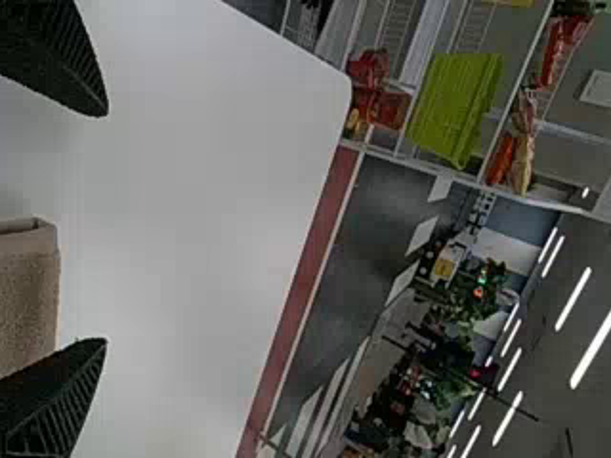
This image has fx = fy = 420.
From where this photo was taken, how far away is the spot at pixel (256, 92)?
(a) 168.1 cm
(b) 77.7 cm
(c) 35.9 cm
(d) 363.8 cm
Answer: c
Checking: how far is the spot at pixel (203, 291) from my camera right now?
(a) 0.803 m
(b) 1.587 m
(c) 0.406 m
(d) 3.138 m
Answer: c
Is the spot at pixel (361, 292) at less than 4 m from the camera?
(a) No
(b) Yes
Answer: a
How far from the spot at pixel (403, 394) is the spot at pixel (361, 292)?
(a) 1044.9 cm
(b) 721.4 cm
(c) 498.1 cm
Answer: c
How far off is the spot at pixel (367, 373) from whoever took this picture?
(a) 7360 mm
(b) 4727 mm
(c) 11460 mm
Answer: a
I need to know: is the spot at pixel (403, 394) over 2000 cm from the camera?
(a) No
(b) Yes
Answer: a
